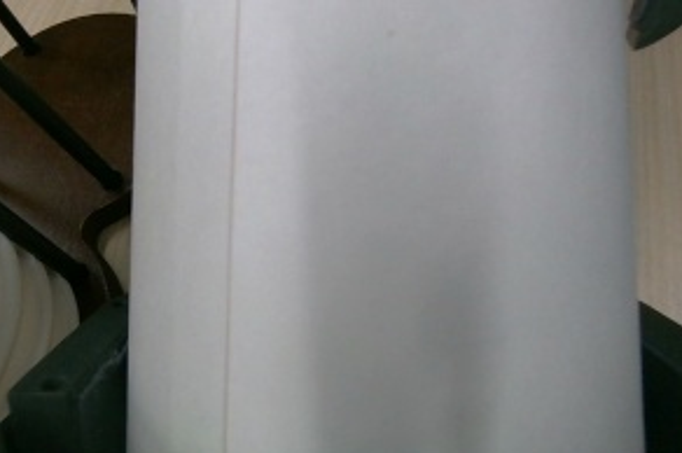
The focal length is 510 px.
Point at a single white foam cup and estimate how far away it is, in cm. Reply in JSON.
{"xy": [384, 267], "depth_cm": 5.4}
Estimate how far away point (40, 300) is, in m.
0.149
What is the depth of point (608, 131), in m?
0.061
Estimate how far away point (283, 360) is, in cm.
5.5
